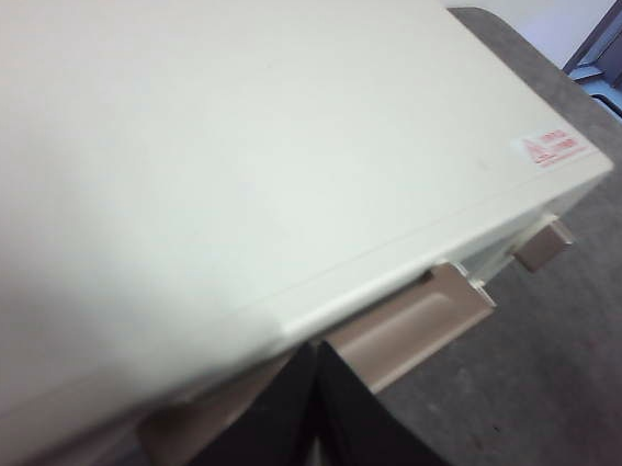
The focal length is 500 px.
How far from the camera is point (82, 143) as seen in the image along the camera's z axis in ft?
0.564

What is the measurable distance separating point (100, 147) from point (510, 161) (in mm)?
188

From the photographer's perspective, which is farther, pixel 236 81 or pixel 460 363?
pixel 460 363

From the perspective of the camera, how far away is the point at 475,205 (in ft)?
0.719

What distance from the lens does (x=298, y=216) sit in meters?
0.183

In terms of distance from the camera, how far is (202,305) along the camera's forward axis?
149mm

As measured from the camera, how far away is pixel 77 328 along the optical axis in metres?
0.134

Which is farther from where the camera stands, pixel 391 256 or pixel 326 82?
pixel 326 82

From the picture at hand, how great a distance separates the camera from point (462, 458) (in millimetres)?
371

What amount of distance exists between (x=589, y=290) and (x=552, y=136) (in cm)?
33.6

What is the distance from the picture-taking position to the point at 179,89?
203mm

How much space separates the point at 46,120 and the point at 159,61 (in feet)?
0.185

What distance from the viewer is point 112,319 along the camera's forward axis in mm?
138

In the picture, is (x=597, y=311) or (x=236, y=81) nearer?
(x=236, y=81)

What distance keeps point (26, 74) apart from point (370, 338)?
157 mm

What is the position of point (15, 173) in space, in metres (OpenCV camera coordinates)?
(-0.092, -0.018, 0.157)

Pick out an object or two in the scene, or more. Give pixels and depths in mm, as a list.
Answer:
- handle [418, 328]: 182 mm

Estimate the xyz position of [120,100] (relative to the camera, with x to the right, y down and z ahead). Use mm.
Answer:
(-72, -50, 190)
